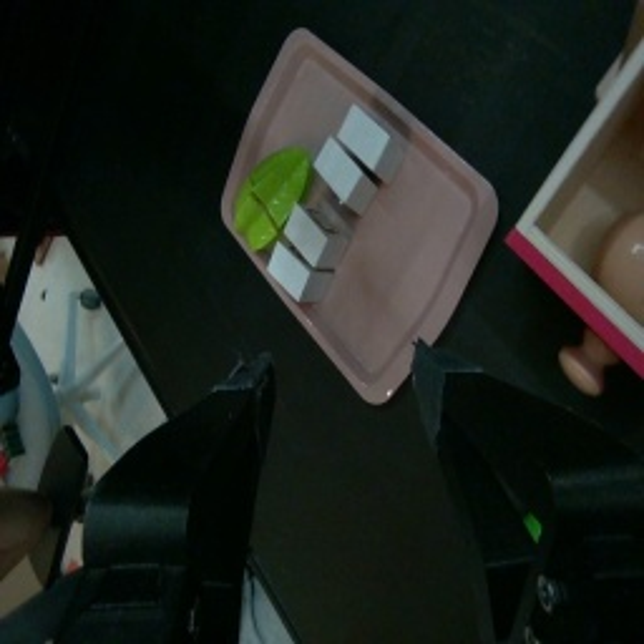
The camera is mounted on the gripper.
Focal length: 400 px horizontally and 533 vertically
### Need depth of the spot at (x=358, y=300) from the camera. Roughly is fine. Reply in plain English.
I'd say 350 mm.

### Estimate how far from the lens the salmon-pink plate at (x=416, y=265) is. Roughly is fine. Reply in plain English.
324 mm, roughly.

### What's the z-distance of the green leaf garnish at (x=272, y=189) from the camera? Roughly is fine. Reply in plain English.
That's 361 mm.

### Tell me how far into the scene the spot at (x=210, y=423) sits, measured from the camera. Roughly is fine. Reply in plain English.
It's about 95 mm away.

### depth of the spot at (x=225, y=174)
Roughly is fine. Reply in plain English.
The camera is 439 mm from the spot at (x=225, y=174).

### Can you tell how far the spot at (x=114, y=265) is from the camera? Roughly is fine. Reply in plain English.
It's roughly 560 mm from the lens.

